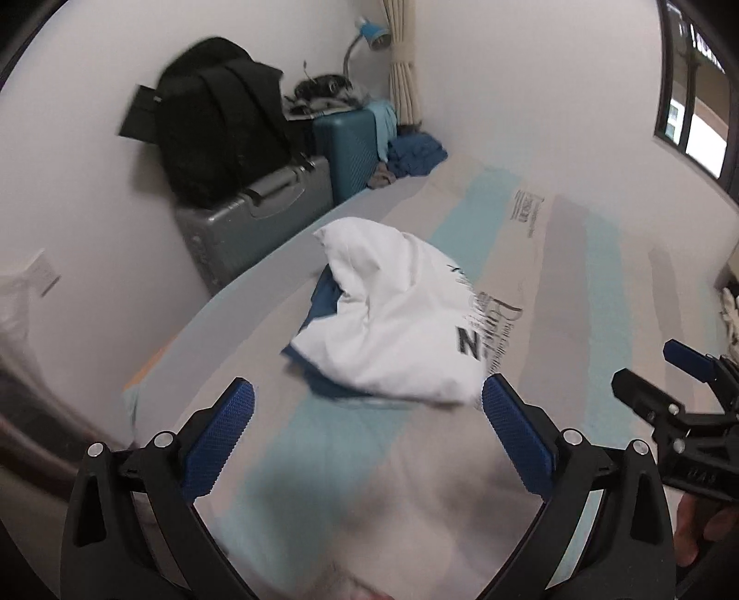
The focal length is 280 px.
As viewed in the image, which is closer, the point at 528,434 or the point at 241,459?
the point at 528,434

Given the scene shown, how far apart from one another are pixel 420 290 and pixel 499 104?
79.8cm

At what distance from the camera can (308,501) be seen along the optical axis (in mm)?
291

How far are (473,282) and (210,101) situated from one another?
2.360 ft

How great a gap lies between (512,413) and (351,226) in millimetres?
406

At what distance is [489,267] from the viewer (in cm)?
55.2

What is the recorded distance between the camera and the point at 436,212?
2.260ft

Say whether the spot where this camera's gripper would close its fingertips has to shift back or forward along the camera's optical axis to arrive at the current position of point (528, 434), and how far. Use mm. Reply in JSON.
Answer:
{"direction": "back", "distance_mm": 57}

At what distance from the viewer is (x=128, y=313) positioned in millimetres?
664

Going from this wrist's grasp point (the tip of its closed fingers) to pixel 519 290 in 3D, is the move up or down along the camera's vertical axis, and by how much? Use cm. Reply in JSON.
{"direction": "up", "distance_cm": 6.3}

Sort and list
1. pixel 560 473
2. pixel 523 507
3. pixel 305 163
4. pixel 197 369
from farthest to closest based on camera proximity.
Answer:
1. pixel 305 163
2. pixel 197 369
3. pixel 523 507
4. pixel 560 473

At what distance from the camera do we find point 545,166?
29.42 inches

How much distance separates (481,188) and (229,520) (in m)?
0.962

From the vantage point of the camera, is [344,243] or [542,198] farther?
[542,198]

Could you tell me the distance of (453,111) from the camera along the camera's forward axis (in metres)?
0.820

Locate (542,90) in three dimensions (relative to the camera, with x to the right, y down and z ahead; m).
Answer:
(0.549, -0.673, 0.575)

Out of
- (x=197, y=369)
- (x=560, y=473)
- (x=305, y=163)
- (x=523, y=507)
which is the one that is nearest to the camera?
(x=560, y=473)

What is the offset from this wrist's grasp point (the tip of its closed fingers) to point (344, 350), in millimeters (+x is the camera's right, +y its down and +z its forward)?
(-26, 20, 212)

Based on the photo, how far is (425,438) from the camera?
35.6 cm

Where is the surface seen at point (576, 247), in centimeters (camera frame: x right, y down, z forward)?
(54.7, -14.9, 59.0)

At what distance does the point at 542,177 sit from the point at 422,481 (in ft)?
3.183

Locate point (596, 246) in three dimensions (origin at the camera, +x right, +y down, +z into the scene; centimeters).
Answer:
(63.5, -16.0, 59.1)

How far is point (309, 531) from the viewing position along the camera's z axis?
26.4 cm

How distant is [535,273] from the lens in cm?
53.7

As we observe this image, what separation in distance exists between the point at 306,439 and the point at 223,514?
16.8 cm

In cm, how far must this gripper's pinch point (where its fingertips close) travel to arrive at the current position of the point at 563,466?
9.3
